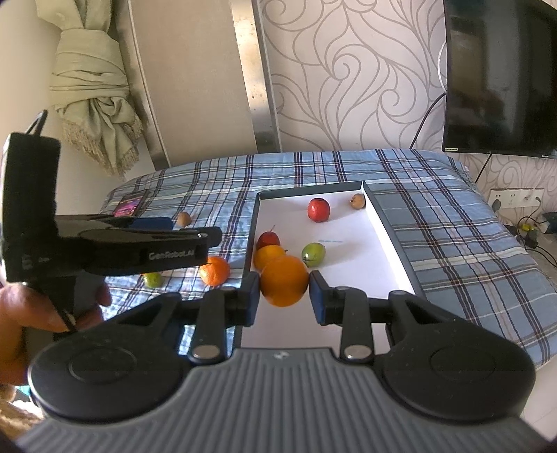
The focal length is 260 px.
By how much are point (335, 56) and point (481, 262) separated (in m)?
0.56

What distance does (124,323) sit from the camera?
63mm

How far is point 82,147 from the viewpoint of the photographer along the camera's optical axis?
51.8 cm

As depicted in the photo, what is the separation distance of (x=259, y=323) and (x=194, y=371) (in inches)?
8.63

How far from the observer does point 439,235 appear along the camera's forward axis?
325 mm

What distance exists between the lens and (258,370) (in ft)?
0.16

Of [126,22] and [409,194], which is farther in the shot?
[126,22]

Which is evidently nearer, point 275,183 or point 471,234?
point 471,234

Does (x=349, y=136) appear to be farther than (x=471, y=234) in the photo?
Yes

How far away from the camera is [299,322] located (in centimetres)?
24.9

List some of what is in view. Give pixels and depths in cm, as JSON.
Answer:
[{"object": "small brown fruit", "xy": [358, 200], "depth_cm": 39.0}, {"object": "small green fruit", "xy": [153, 279], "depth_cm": 31.1}, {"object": "white-lined box", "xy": [386, 237], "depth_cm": 30.2}]

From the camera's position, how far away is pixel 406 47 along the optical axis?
0.51 m

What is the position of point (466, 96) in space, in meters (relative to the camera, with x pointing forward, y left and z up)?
(0.477, -0.461, 0.294)

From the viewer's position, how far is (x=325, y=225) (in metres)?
0.38

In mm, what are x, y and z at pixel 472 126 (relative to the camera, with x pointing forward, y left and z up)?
(520, -504, 232)

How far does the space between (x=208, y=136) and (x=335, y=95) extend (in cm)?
35.6

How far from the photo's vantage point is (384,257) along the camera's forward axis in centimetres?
30.5

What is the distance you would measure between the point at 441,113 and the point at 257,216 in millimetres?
603
